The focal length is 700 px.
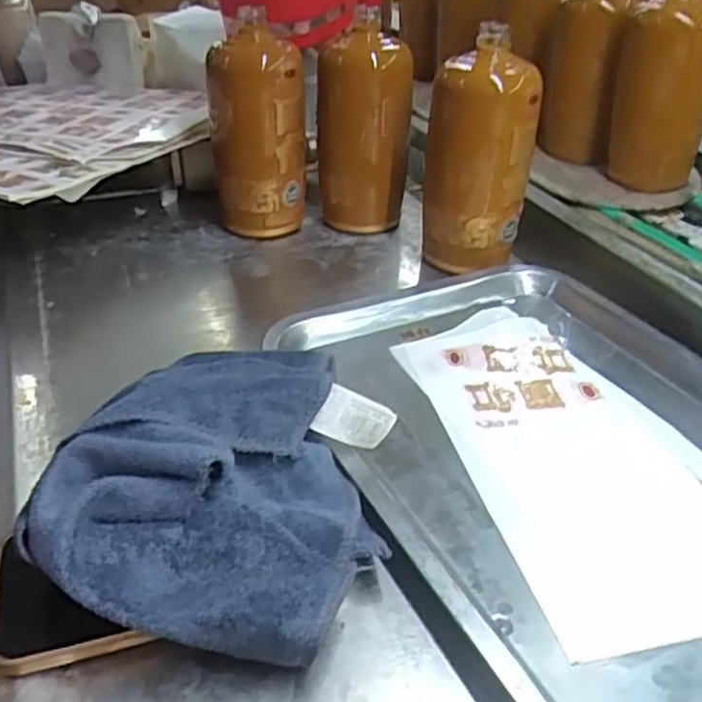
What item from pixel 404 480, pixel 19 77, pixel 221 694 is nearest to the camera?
pixel 221 694

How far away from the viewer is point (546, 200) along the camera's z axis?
2.115ft

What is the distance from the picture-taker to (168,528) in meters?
0.297

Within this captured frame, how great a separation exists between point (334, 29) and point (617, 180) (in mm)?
335

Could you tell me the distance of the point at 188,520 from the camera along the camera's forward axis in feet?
0.979

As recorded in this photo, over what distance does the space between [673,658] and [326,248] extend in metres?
0.445

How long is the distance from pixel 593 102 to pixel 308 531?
630 mm

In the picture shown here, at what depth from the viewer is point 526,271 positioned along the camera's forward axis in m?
0.572

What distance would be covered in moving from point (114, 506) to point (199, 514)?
0.035 meters

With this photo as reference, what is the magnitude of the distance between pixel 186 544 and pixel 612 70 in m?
0.655

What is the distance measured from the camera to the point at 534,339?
0.517m

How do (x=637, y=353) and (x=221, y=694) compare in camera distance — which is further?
(x=637, y=353)

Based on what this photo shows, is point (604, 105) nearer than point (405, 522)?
No

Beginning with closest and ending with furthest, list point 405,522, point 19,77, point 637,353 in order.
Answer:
point 405,522 → point 637,353 → point 19,77

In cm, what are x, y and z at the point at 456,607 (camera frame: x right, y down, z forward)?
(4.6, 11.1, 30.5)

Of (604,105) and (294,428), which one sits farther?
(604,105)

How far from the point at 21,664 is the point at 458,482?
0.754ft

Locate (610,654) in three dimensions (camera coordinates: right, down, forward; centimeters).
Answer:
(11.4, 13.3, 30.8)

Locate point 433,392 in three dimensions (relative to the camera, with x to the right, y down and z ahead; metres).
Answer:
(0.054, 0.027, 0.461)

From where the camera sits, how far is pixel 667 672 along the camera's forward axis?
11.84 inches

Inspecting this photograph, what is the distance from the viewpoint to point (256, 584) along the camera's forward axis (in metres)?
0.293

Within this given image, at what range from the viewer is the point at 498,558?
351mm

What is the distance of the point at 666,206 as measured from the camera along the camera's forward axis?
2.256ft
